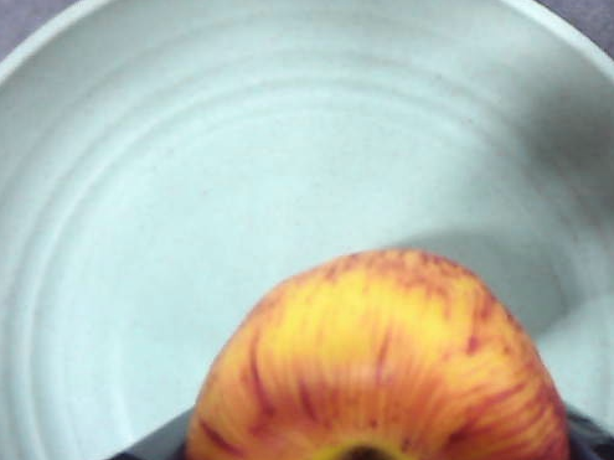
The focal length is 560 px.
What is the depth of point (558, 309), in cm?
14.7
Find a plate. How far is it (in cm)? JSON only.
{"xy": [284, 159], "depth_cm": 14.9}
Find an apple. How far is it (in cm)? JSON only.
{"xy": [380, 419], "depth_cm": 8.2}
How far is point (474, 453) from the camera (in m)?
0.082
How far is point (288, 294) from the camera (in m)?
0.091
